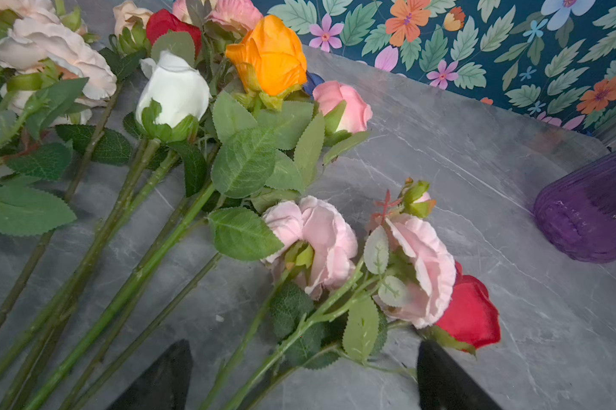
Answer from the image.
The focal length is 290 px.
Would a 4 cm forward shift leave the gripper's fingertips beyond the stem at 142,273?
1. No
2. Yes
1.
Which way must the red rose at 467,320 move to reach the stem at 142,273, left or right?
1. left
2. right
1.
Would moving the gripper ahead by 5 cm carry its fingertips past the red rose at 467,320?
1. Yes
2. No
2.
